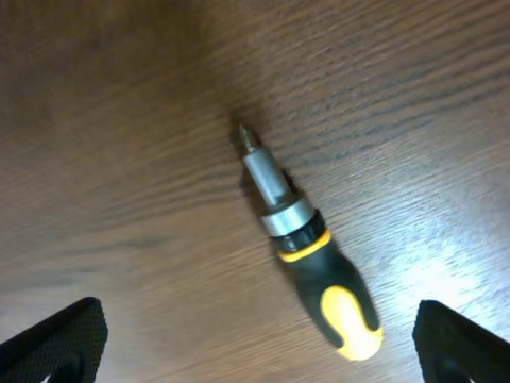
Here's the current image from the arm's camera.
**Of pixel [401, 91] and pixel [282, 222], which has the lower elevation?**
pixel [401, 91]

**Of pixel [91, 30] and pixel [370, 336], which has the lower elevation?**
pixel [91, 30]

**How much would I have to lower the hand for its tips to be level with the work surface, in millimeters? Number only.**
75

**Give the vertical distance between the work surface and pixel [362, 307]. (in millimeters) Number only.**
24

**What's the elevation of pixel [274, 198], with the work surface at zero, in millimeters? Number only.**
17

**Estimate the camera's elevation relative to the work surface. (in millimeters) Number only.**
154

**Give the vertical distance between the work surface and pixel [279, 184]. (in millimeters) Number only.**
15

